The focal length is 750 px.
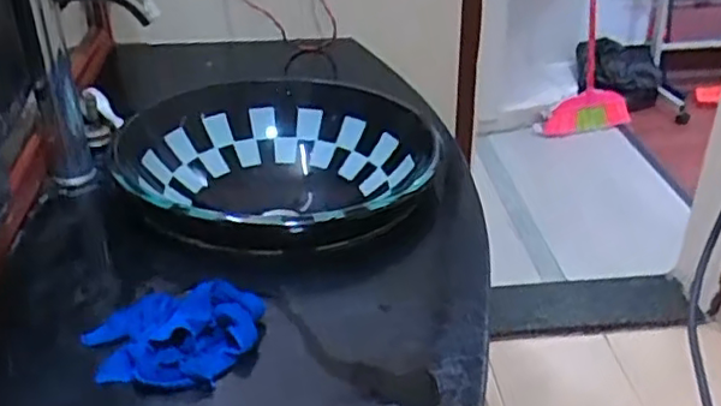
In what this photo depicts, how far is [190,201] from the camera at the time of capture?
95.1 cm

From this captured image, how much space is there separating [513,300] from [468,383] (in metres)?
1.25

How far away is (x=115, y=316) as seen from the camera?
2.271 ft

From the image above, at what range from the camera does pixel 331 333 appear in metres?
0.70

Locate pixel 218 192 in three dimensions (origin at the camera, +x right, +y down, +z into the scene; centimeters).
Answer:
(-18.3, -1.3, 95.9)

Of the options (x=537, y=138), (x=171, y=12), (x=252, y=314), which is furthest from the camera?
(x=537, y=138)

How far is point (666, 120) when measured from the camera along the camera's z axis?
2.55 metres

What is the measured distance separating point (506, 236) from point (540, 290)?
16.21 inches

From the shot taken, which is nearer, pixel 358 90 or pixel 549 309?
pixel 358 90

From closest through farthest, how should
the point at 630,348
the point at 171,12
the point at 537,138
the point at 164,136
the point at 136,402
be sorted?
the point at 136,402
the point at 164,136
the point at 171,12
the point at 630,348
the point at 537,138

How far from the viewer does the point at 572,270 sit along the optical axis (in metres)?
2.32

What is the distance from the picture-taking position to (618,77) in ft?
8.37

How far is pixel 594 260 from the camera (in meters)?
2.33

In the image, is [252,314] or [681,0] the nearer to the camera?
[252,314]

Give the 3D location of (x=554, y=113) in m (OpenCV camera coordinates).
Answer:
(0.641, -0.296, 2.462)

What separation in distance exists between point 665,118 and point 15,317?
2340mm

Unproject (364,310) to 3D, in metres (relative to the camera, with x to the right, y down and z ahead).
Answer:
(0.004, 0.106, 0.733)

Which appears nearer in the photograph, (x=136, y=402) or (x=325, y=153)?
(x=136, y=402)

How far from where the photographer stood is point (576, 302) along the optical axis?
1.86 metres

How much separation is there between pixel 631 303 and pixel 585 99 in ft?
2.90

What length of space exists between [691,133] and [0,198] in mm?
2366

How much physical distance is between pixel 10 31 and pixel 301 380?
20.48 inches

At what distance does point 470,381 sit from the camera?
2.123 feet
